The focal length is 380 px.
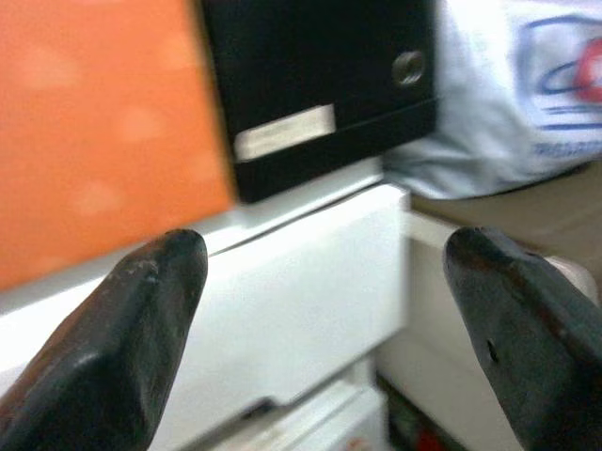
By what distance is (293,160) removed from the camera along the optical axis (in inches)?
10.92

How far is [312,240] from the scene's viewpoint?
11.66 inches

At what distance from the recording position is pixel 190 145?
23.5 cm

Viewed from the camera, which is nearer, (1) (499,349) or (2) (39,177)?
(1) (499,349)

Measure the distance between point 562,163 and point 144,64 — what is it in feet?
1.256

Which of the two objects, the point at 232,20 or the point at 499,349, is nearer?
the point at 499,349

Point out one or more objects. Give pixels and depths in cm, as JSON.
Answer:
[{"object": "orange carton", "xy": [103, 132], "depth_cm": 20.8}, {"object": "white box", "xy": [282, 311], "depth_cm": 29.9}]

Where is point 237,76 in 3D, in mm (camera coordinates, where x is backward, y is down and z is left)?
(-233, -92, 39)

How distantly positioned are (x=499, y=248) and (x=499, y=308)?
0.013m

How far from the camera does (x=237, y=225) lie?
0.912 ft

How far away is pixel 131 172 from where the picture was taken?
0.221 m

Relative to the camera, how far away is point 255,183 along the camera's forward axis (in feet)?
0.869

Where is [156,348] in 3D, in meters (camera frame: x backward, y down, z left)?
(-0.069, 0.022, 0.026)

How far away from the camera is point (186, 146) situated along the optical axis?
23.4 centimetres

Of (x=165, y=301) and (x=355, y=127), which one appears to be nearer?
(x=165, y=301)

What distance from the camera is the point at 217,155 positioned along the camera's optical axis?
0.245 meters

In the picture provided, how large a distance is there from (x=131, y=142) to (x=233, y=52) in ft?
0.263

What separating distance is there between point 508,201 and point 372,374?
10.16 inches
